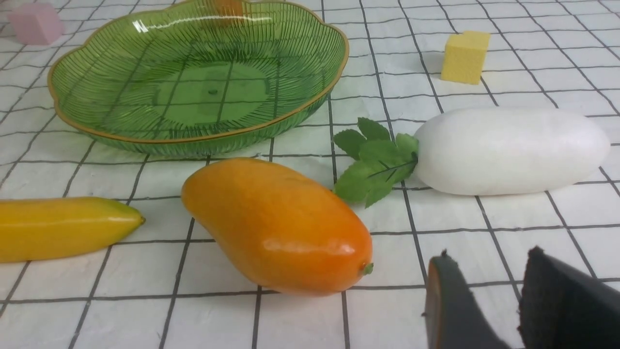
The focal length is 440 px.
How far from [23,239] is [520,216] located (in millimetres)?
307

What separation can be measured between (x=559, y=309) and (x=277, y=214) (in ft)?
0.480

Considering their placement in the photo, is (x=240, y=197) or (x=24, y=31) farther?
(x=24, y=31)

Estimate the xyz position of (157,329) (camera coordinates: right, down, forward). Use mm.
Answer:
(-87, 79, 238)

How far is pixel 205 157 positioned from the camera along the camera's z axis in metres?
0.341

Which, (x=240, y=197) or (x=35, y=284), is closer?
(x=240, y=197)

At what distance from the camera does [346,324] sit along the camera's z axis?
0.236 meters

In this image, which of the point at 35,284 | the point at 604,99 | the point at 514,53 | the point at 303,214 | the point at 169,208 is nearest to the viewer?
the point at 303,214

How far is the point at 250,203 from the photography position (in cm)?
23.0

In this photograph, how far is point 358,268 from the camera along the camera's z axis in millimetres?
218

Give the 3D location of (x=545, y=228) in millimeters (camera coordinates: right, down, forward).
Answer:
(144, 29, 281)

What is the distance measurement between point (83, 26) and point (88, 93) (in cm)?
20.4

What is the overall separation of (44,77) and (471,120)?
1.361ft

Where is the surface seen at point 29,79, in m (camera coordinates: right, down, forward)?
(-0.293, -0.104, 0.446)

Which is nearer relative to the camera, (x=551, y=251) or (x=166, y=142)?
(x=551, y=251)

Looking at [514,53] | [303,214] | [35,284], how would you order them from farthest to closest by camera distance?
1. [514,53]
2. [35,284]
3. [303,214]

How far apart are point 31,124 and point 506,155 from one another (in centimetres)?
38.5

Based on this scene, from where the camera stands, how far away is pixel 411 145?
296mm

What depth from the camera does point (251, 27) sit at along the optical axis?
0.464 meters

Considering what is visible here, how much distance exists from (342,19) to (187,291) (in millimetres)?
387

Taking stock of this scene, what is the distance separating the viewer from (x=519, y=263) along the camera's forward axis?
0.856 feet

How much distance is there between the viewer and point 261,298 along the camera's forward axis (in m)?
0.250

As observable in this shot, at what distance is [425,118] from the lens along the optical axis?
372 millimetres
